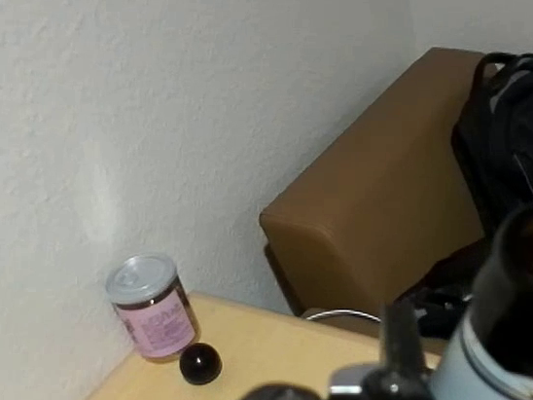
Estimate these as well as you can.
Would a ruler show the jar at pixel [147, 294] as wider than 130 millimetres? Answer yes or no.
No
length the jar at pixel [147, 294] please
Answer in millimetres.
131 millimetres
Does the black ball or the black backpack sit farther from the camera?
The black backpack
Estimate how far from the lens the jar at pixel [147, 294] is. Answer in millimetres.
839 millimetres
